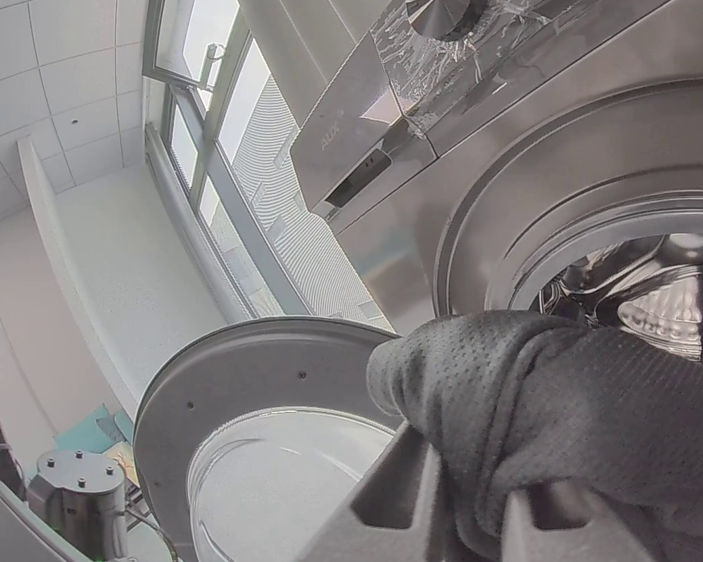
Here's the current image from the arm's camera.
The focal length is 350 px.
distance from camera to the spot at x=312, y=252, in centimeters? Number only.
231.9
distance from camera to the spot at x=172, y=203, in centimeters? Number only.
346.7
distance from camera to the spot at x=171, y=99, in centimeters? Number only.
297.7
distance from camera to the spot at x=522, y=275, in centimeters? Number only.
24.4
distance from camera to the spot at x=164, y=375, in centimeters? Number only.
37.0
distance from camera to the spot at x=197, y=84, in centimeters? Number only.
227.7
